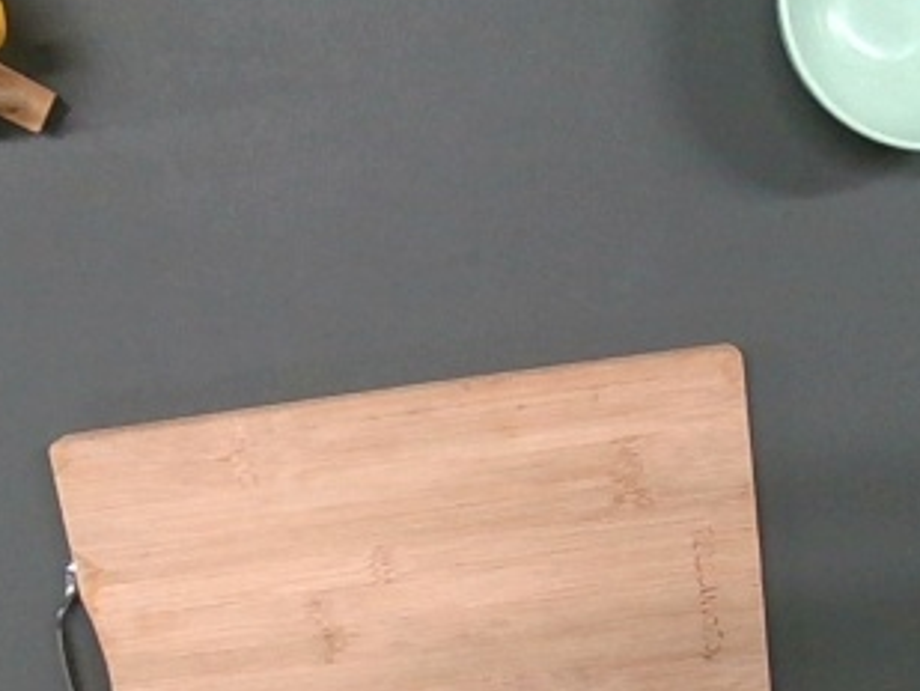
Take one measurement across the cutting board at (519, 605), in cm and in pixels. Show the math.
Physical size ≈ 32.1 cm
Edges: (108, 660), (757, 574)
Size in pixels = sqrt((757 - 108)^2 + (660 - 574)^2) = 655 px
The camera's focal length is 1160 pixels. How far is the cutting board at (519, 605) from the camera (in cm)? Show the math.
Distance from the camera = focal length * physical size / size in pixels = 1160 * 32.1 / 655 = 56.8 cm
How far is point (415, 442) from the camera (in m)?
0.543
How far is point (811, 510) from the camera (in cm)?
55.9
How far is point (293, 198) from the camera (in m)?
0.534
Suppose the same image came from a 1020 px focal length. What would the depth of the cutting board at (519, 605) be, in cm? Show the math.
Distance from the camera = focal length * physical size / size in pixels = 1020 * 32.1 / 655 = 50.0 cm
